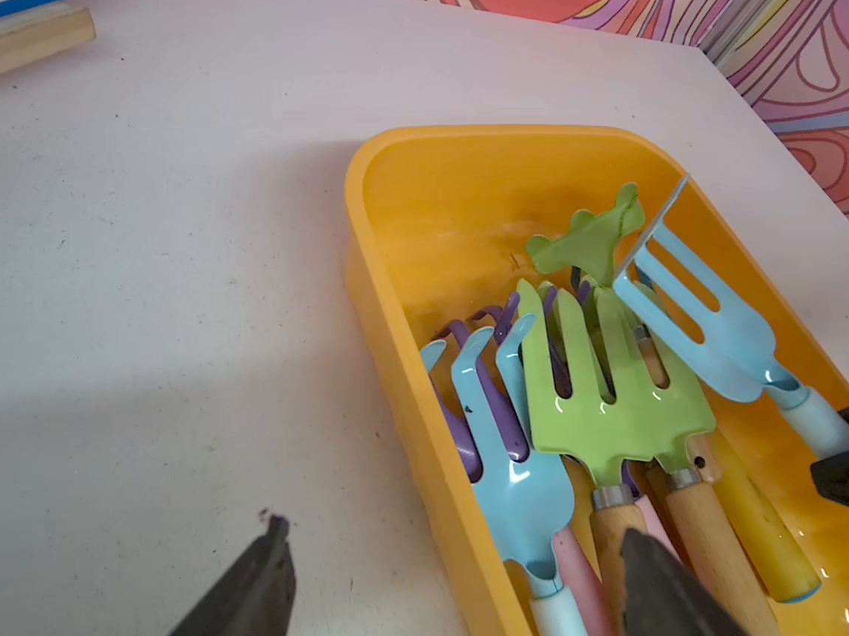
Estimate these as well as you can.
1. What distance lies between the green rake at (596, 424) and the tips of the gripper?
163 millimetres
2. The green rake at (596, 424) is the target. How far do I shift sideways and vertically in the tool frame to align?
right: 70 millimetres, down: 79 millimetres
